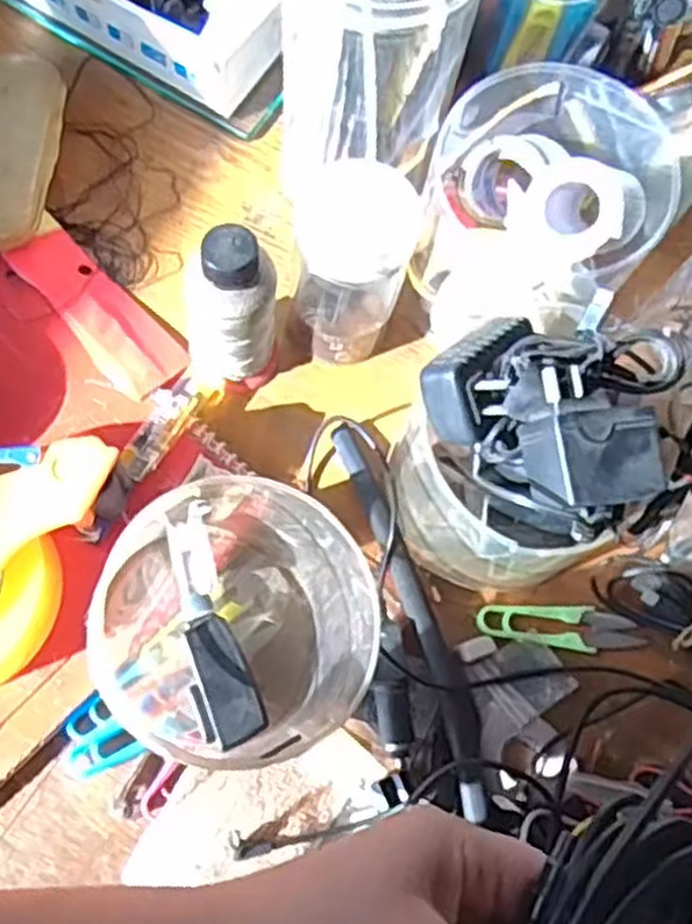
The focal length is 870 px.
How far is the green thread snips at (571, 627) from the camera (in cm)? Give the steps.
Edges: (477, 612), (646, 640)
Physical size ≈ 9.8 cm
Size in pixels = √((646 - 477)² + (640 - 612)²) = 171 px
Depth = focal length × physical size / size in pixels = 870 × 9.8 / 171 = 49.9 cm
